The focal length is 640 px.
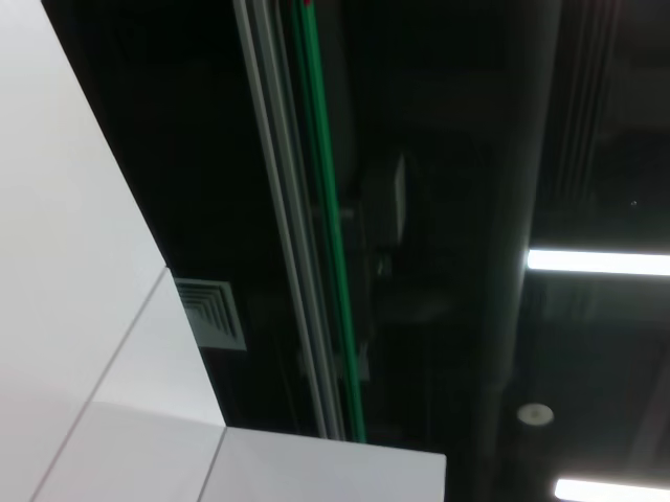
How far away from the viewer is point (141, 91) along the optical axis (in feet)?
7.38

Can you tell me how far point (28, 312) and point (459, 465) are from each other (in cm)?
387.9

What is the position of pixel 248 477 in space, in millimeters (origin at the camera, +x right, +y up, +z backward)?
(-130, -367, -1051)

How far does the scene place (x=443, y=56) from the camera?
212.1 centimetres

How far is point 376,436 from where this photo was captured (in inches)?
155.69

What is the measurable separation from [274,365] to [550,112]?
180.0cm

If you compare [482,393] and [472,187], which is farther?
[482,393]

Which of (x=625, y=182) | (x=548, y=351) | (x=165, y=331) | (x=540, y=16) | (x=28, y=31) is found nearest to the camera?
(x=28, y=31)

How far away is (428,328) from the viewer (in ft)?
10.21

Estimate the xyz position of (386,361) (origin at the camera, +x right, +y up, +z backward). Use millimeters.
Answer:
(308, -566, -3353)

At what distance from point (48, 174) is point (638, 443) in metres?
4.11

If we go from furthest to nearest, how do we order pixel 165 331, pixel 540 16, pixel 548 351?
pixel 548 351 → pixel 540 16 → pixel 165 331

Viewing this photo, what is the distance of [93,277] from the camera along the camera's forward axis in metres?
0.71

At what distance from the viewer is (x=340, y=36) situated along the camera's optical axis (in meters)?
2.10

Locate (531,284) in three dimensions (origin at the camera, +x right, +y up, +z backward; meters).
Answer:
(0.926, -0.141, -2.922)

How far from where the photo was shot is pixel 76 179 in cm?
68.1

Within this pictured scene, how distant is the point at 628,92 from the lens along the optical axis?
217.0cm

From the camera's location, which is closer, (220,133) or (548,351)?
(220,133)

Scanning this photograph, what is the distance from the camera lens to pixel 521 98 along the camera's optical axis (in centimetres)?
218.1

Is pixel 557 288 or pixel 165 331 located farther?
pixel 557 288

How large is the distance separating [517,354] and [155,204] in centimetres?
200.0

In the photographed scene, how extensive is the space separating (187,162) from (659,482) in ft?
12.02

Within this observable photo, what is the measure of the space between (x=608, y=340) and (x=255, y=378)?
1789mm
